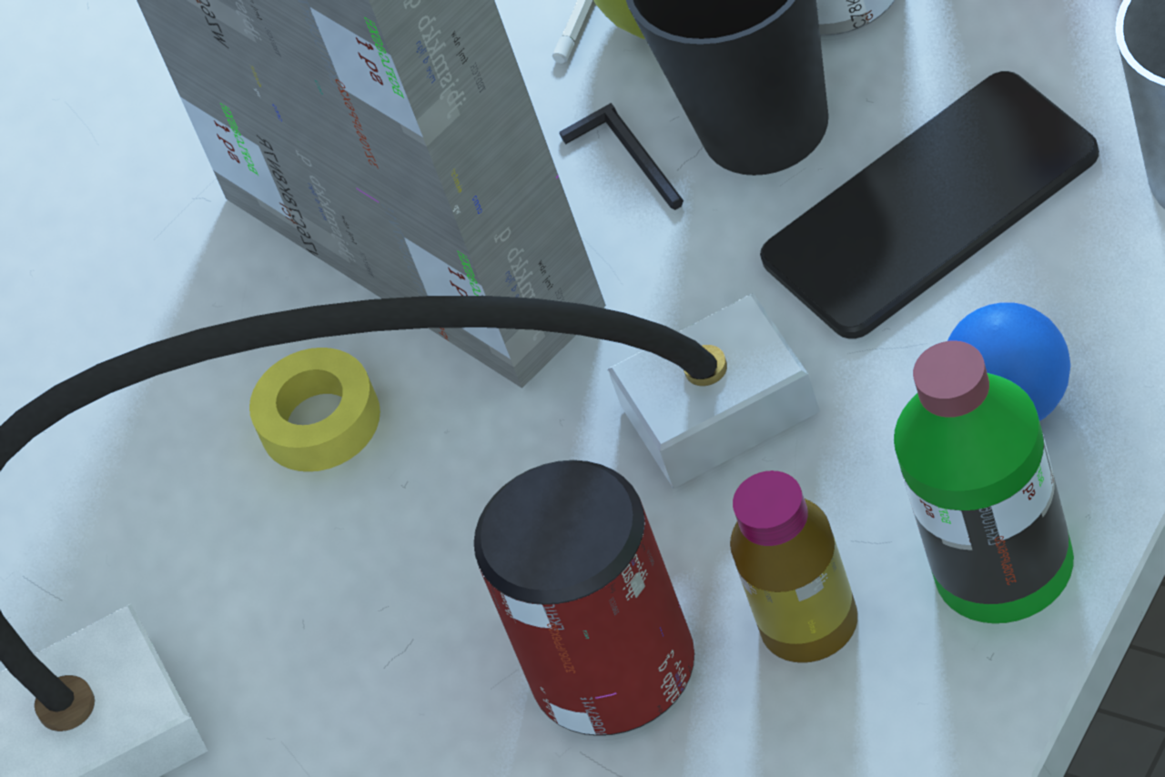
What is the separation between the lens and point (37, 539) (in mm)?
2279

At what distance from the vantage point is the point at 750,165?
2.305 m

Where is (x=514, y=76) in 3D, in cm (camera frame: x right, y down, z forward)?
(-3.0, -13.6, 215.4)

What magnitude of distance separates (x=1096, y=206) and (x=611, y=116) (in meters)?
0.245

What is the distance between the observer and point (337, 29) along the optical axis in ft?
6.916

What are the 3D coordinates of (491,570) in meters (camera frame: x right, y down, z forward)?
(-0.038, 0.076, 2.069)

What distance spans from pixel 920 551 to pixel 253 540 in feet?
1.023

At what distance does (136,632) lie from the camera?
219.3 centimetres

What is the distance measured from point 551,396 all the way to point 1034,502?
280 mm

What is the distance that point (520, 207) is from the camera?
86.66 inches

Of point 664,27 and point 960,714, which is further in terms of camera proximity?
point 664,27

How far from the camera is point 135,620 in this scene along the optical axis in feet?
7.209

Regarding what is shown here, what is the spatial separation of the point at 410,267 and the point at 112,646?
0.225m

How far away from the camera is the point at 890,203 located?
2.273m

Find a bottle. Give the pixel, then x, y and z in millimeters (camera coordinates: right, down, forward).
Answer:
(791, 570), at (89, 77, 2087)

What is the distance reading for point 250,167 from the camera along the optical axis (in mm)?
2320

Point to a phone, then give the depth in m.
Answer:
(928, 204), 2.267 m

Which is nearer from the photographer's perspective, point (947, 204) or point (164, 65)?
point (947, 204)
